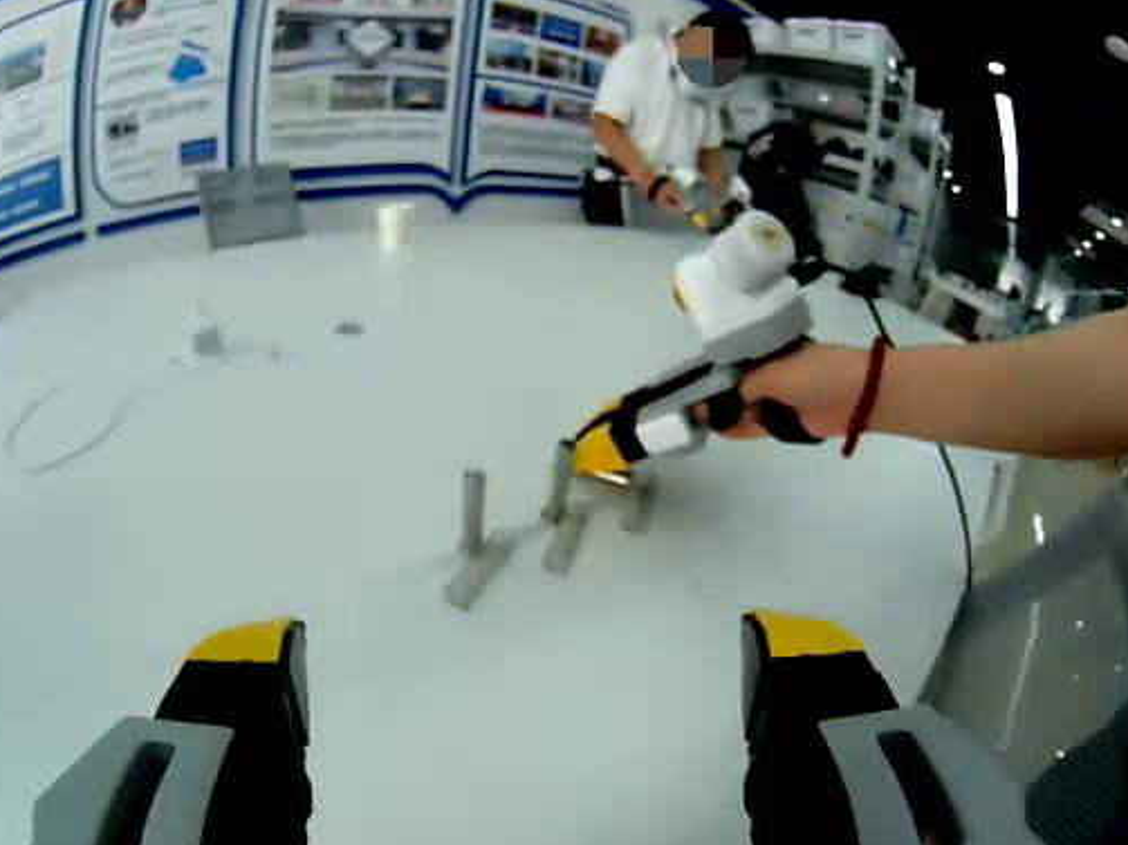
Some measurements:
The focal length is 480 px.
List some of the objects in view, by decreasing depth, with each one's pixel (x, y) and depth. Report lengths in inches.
- white paper cup: [393, 218], 34.1 in
- small white plug: [205, 337], 16.3 in
- gray metal cylinder: [564, 456], 10.6 in
- gray metal cylinder: [472, 545], 10.2 in
- red bracelet: [866, 402], 8.1 in

